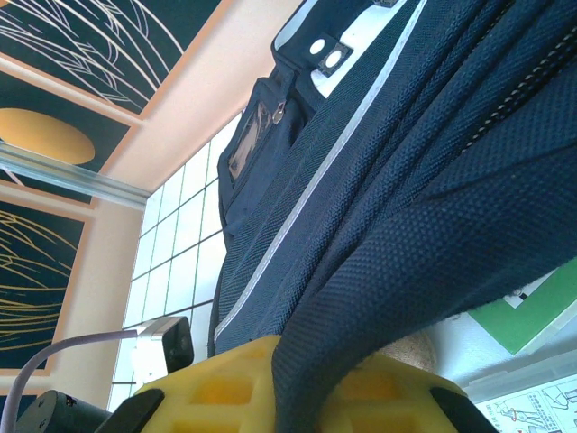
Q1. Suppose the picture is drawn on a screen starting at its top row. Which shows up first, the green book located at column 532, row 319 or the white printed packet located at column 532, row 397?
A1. the green book

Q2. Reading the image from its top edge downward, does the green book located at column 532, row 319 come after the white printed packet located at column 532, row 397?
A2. no

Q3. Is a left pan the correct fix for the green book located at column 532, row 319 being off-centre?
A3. no

